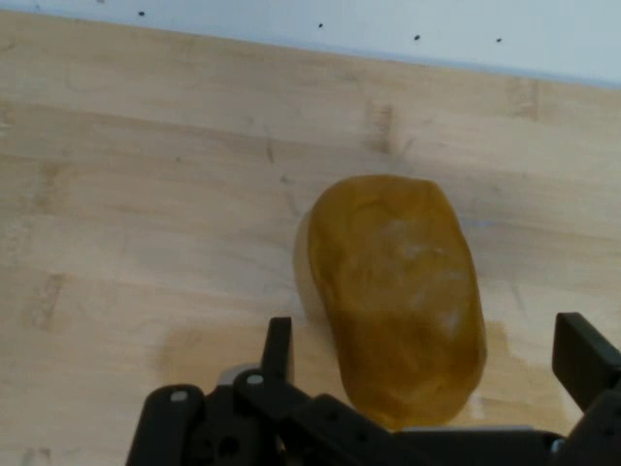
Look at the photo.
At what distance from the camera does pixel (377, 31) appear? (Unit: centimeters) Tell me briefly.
Around 29.2 centimetres.
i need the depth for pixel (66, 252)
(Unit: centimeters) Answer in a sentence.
Pixel (66, 252) sits about 26.3 centimetres away.
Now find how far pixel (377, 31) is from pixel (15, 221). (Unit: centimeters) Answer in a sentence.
It's about 19.3 centimetres.
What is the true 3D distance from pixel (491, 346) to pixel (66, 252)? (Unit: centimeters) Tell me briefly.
About 19.1 centimetres.
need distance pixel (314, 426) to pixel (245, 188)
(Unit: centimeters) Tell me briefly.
Just about 17.8 centimetres.
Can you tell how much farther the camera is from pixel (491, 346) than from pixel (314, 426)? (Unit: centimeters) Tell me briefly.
Approximately 14.8 centimetres.
